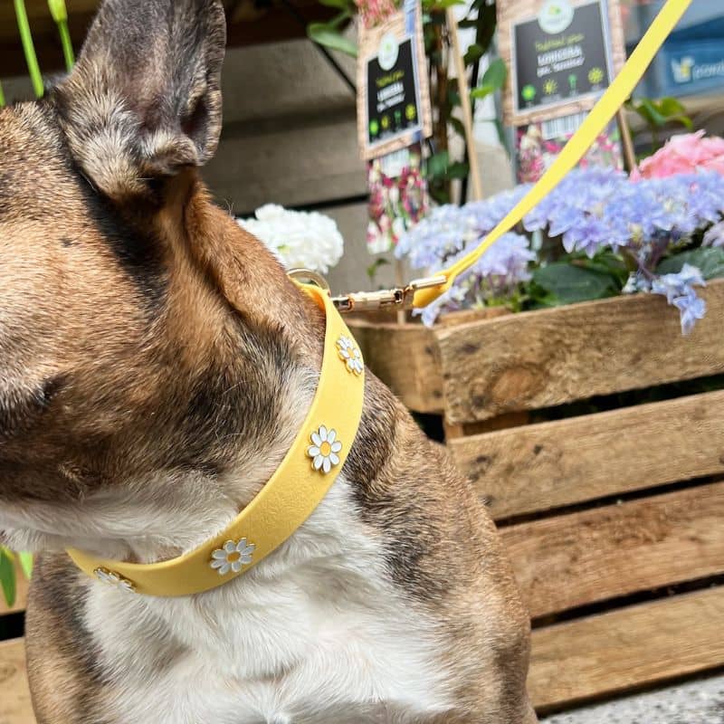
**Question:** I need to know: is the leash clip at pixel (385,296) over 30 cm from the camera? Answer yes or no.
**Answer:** Yes.

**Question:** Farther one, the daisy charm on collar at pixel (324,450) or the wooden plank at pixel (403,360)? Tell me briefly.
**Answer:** I'd go with the wooden plank.

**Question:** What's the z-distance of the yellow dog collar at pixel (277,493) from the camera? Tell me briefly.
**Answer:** Around 63.2 cm.

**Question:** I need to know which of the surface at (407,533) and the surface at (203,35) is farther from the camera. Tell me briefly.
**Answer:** That would be the surface at (407,533).

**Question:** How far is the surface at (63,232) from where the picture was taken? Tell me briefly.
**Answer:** Its depth is about 60.2 cm.

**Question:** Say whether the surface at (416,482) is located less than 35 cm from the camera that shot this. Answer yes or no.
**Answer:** No.

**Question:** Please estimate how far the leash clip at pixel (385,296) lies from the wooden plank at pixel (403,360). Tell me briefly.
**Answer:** Estimated: 18.1 cm.

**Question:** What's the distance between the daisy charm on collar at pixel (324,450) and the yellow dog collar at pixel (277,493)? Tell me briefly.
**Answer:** Straight line: 3.0 cm.

